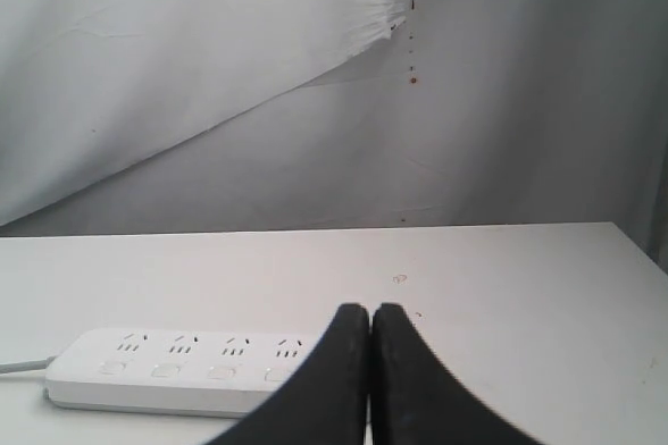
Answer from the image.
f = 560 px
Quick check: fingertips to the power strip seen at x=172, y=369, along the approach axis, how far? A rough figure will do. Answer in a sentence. In the pointing direction, the distance still to close between the jaws and the power strip seen at x=172, y=369 is 25 cm.
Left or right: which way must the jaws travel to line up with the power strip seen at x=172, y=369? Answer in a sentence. The side of the gripper that the power strip seen at x=172, y=369 is on is the left.
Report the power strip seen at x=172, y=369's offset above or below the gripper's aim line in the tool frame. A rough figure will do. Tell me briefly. Go 17 cm down.
